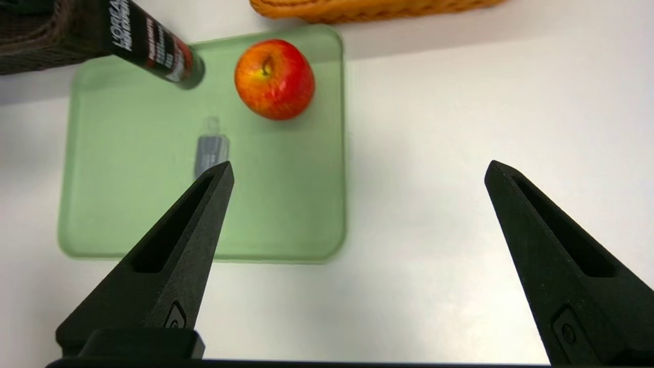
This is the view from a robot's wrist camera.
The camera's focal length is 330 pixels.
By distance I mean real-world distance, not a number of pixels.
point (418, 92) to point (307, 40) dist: 145 mm
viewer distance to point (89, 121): 451 mm
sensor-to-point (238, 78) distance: 330 mm
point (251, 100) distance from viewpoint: 326 mm
